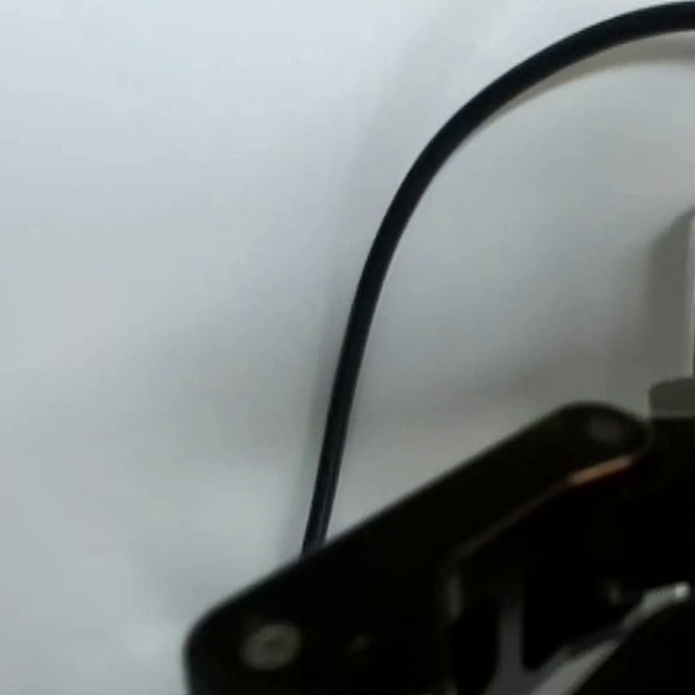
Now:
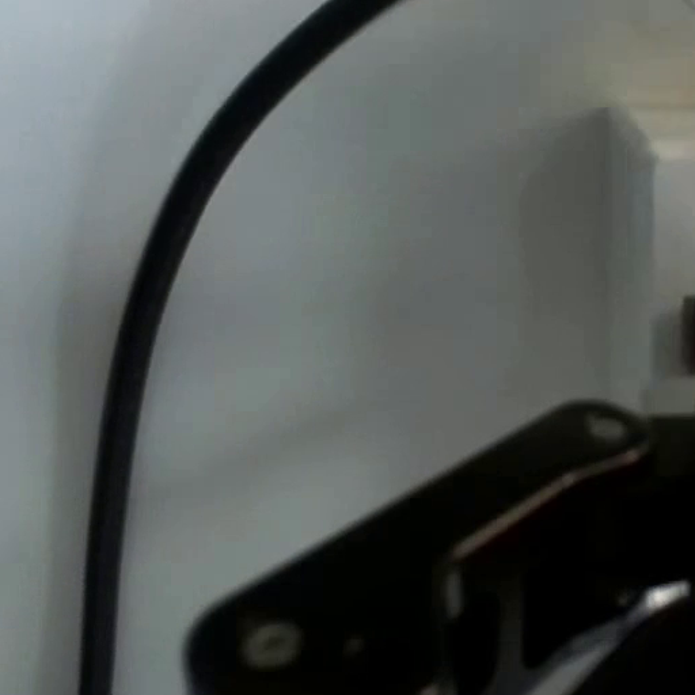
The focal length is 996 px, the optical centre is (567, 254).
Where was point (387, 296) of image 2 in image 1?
[535, 264]
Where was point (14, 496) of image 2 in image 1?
[301, 358]
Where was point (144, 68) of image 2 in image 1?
[407, 91]
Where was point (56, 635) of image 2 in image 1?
[311, 460]
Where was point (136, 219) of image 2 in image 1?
[391, 187]
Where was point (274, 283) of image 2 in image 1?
[466, 242]
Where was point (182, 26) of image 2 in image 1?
[431, 66]
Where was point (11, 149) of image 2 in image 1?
[330, 133]
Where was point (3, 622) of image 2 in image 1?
[284, 443]
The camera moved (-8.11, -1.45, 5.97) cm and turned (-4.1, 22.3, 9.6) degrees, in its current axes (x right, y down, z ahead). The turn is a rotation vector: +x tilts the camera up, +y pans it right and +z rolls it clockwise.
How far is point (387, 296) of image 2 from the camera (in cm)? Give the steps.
Match in image 1: (535, 264)
Lens distortion: small
With the camera's turn undone = (535, 264) rotated by (4.1, -22.3, -9.6) degrees = (118, 230)
Shift in x = 118 - 387 = -269 px
Pixels from centre = 118 - 567 = -449 px
Depth = (focal length * move right - pixels from centre * move ahead) / shift = (996 * (-8.11) - (-449) * 5.97) / (-269) = (-8077.56 - (-2680.53)) / (-269) = -5397.03 / (-269) = 20.1 cm
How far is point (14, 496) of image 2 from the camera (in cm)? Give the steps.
Match in image 1: (301, 358)
Lens distortion: small
With the camera's turn undone = (301, 358) rotated by (4.1, -22.3, -9.6) degrees = (-163, 388)
Shift in x = -163 - 14 = -177 px
Pixels from centre = -163 - 567 = -730 px
Depth = (focal length * move right - pixels from centre * move ahead) / shift = (996 * (-8.11) - (-730) * 5.97) / (-177) = (-8077.56 - (-4358.1)) / (-177) = -3719.46 / (-177) = 21.0 cm
